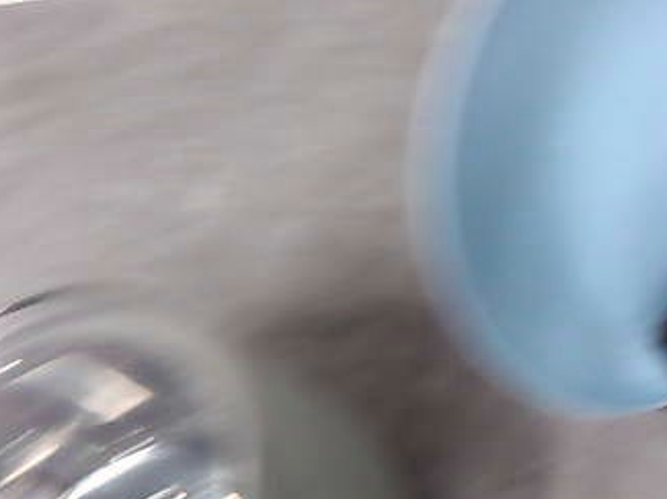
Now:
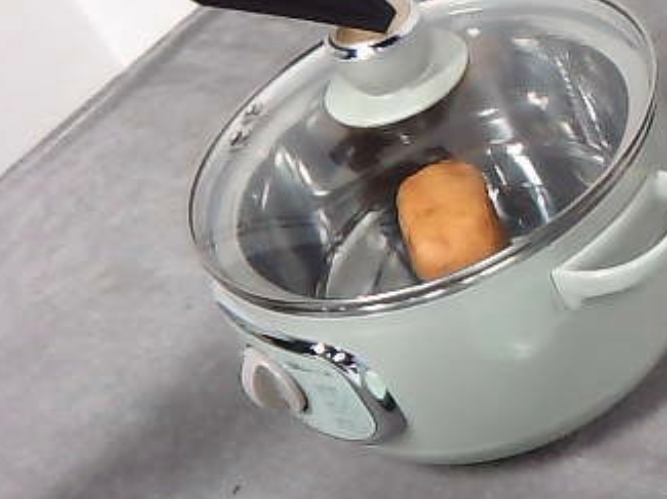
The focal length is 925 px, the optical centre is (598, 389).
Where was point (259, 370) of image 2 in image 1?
out of view
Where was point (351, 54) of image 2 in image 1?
out of view
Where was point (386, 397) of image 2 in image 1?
out of view
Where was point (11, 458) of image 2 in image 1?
out of view
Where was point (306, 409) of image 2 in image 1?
out of view
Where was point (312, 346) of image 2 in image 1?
out of view
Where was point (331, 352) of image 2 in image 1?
out of view
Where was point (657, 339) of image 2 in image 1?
out of view
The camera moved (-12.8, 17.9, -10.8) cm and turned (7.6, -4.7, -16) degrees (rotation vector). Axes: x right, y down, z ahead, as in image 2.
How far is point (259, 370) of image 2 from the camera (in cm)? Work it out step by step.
In image 1: out of view, so can't triangulate
Estimated depth ~ 43.4 cm
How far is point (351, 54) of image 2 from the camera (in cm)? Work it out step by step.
In image 1: out of view, so can't triangulate
Estimated depth ~ 40.7 cm
